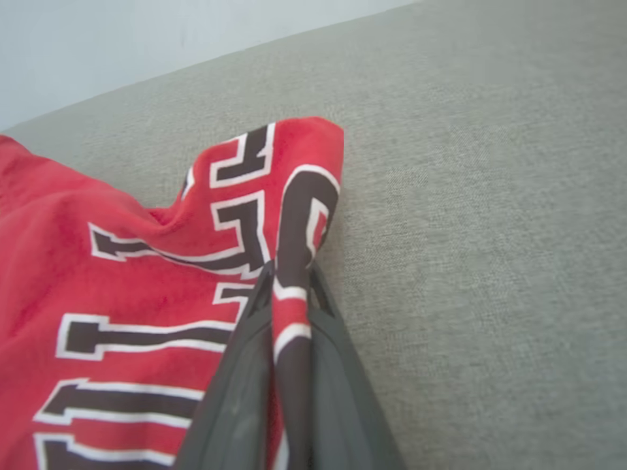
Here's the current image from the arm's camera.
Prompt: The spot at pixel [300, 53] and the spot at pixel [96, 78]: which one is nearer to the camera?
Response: The spot at pixel [300, 53] sits closer.

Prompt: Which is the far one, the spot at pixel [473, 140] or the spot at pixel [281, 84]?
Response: The spot at pixel [281, 84] is deeper.

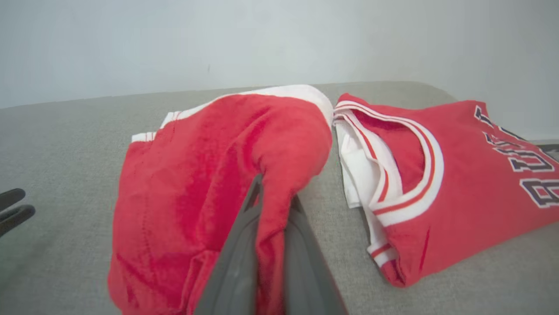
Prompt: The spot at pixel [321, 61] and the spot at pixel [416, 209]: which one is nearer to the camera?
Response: The spot at pixel [416, 209] sits closer.

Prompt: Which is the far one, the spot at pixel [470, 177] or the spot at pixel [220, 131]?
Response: The spot at pixel [470, 177] is deeper.

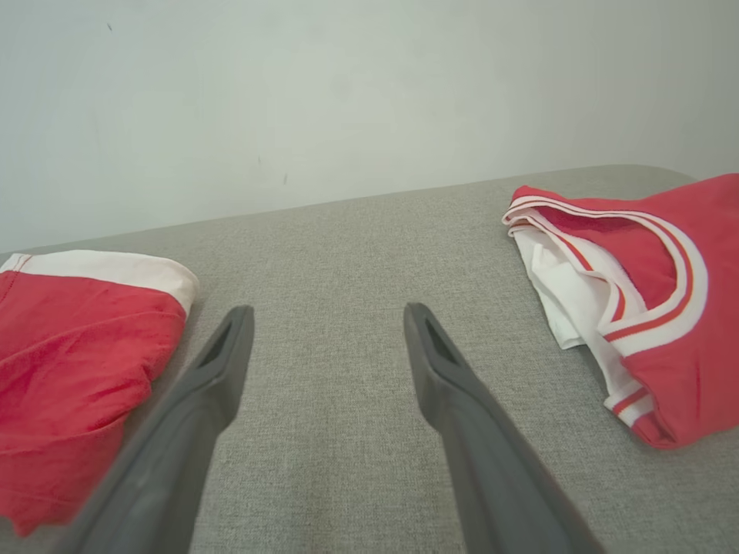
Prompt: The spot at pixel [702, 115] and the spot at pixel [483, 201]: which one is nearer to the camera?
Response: The spot at pixel [483, 201] sits closer.

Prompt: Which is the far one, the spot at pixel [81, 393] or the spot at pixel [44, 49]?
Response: The spot at pixel [44, 49] is deeper.

